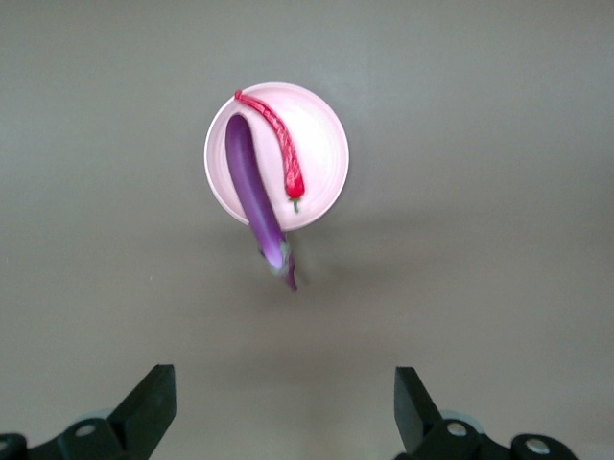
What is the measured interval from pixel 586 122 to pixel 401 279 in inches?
13.25

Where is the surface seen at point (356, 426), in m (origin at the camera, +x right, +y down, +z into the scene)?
(0.078, 0.325, 0.623)

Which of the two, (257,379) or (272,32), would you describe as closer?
(272,32)

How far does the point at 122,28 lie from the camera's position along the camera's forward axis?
1.639ft

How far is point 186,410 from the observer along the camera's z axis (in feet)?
2.046

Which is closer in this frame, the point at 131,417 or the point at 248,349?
the point at 131,417

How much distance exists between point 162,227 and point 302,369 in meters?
0.314

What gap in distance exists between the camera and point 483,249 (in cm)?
55.4

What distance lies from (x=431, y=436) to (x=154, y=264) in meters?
0.541

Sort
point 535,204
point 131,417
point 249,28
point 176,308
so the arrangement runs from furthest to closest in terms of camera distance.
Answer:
point 176,308
point 535,204
point 249,28
point 131,417

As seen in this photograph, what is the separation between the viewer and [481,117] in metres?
0.514

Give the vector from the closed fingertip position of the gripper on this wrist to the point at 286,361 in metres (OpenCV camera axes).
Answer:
(-0.028, 0.144, 0.436)

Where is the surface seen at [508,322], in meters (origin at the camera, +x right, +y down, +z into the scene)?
(0.311, 0.138, 0.577)

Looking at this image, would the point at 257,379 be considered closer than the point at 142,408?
No

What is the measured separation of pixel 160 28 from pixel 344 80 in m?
0.259

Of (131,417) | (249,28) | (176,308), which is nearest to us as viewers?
(131,417)

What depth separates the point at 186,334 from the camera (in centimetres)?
59.4

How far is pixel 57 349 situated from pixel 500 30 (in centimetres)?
82.0

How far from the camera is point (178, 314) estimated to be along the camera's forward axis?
1.926 ft

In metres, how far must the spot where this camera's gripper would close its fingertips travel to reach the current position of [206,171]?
0.401

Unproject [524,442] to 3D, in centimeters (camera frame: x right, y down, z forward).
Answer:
(5.7, 5.5, 9.7)

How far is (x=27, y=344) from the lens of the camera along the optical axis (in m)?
0.604

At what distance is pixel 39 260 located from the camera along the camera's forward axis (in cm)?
57.2

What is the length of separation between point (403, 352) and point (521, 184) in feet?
1.014

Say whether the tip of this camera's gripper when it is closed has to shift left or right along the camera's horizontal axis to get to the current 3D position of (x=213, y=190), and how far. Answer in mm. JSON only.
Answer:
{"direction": "left", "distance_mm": 124}

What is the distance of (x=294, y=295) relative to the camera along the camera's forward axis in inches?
22.69

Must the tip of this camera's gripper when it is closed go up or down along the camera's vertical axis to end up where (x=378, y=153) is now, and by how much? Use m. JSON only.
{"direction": "up", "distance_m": 0.177}
